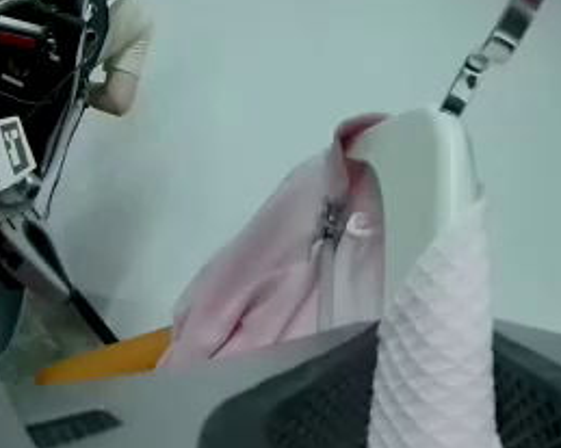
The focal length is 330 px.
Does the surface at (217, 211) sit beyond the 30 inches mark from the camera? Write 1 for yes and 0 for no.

1

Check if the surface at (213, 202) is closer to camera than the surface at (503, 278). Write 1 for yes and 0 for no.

0

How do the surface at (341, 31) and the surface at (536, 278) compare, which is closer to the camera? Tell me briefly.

Closer: the surface at (536, 278)

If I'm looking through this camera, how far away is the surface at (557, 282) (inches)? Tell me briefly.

About 37.2 inches.

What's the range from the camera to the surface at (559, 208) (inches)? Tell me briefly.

Roughly 37.1 inches from the viewpoint.

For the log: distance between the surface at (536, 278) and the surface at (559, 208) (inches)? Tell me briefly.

It's about 11.5 inches.

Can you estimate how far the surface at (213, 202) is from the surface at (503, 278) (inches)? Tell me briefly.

The distance is about 44.9 inches.

